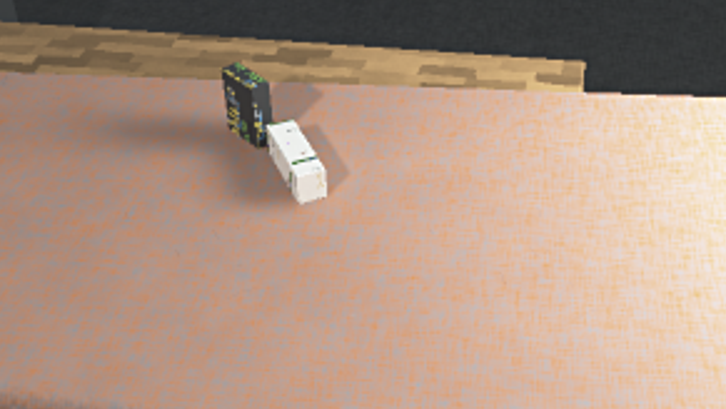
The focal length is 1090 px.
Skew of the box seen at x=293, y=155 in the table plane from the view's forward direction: 20 deg
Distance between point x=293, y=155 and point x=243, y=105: 67 mm
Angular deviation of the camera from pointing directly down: 52 deg
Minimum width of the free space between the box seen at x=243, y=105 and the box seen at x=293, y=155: 7 mm
